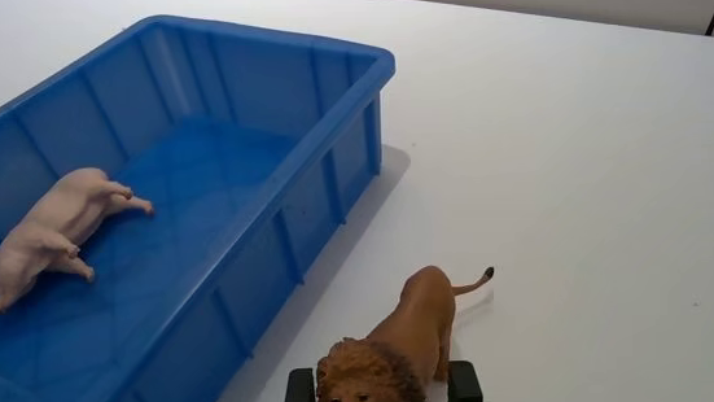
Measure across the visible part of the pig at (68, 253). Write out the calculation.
Actual size ~ 4.8 cm
Opposite edges: (32, 207), (90, 280)
Size in pixels = sqrt((90 - 32)**2 + (280 - 207)**2) = 93 px
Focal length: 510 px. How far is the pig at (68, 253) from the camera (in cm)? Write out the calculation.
Depth = focal length * actual size / size in pixels = 510 * 4.8 / 93 = 26.3 cm
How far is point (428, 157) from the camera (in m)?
0.327
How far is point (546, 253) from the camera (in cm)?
26.9
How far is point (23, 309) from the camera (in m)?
0.259
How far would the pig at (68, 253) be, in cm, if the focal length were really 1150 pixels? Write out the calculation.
Depth = focal length * actual size / size in pixels = 1150 * 4.8 / 93 = 59.4 cm
